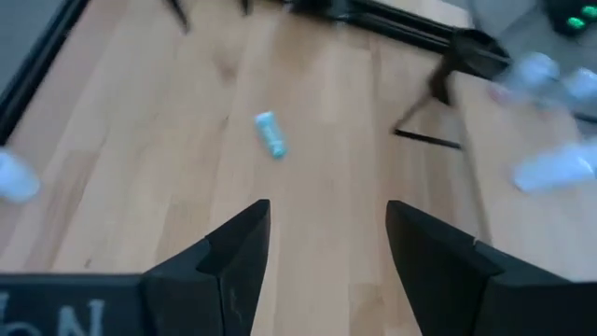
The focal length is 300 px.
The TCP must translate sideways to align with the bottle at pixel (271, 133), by 5 cm to the left.
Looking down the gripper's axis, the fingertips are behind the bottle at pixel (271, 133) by 33 cm.
